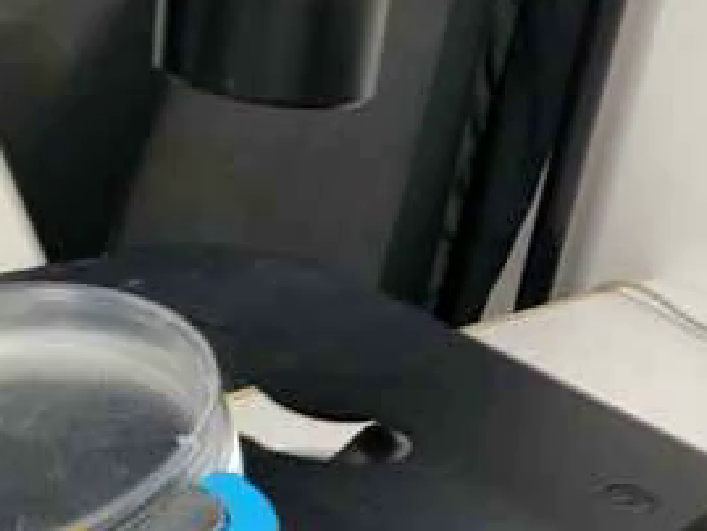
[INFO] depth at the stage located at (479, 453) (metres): 0.259
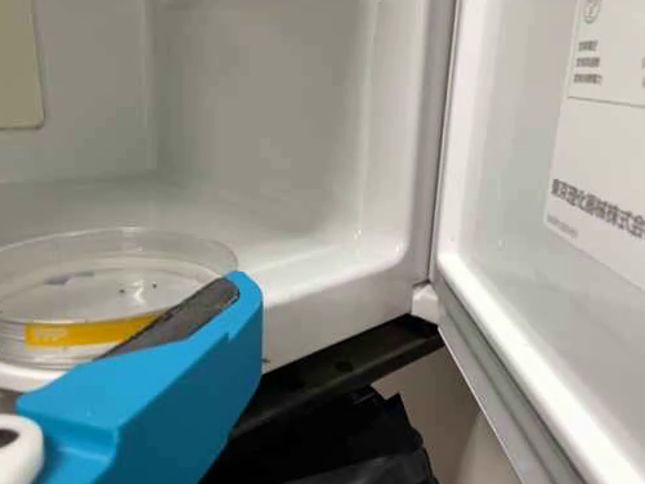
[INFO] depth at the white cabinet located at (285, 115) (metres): 0.327
